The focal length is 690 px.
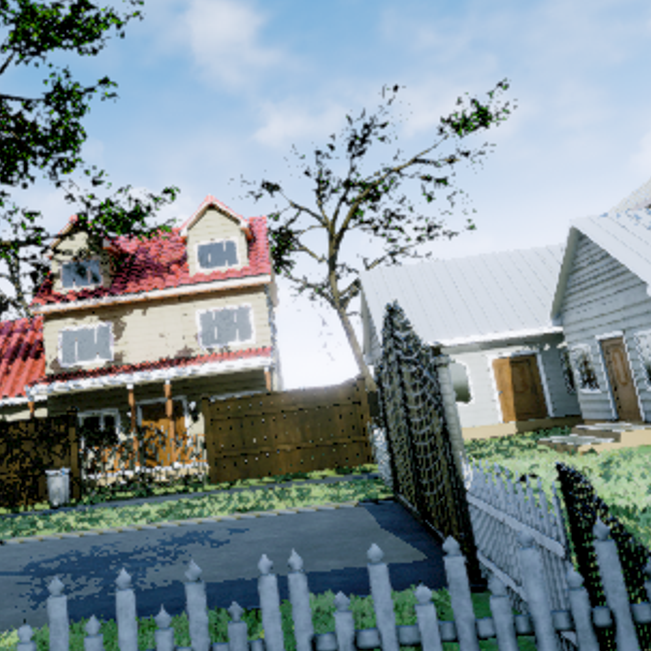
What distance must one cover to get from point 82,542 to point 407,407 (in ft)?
22.6

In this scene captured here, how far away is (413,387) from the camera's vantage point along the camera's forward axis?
10.5 metres

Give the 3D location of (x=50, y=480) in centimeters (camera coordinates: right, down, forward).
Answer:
(-765, 419, 1856)

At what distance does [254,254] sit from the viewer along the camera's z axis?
25.0 metres

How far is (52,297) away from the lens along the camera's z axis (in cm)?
2329

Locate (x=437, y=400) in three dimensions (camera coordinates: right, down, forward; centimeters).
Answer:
(128, 85, 877)

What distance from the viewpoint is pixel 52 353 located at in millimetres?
23444

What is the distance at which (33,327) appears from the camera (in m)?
26.7

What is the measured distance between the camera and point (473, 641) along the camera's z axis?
3666 millimetres

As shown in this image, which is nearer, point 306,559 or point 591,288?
point 306,559

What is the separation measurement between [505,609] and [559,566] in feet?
5.78

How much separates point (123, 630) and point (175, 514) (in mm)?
12014

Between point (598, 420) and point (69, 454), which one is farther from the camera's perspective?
point (598, 420)

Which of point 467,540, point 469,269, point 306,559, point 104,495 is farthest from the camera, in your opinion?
point 469,269

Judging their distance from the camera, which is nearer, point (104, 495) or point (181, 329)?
point (104, 495)

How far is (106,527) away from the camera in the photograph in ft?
48.3

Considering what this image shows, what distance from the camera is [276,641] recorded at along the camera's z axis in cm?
362

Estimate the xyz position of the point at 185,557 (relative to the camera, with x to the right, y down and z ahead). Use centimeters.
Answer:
(-224, 353, 1086)

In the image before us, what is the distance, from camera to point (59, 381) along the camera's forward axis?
2136 cm

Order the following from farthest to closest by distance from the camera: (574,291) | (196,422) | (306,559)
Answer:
(196,422) > (574,291) > (306,559)

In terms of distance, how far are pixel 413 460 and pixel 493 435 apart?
13516 millimetres

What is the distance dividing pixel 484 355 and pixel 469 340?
2.93 feet

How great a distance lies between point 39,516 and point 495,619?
16.1 meters
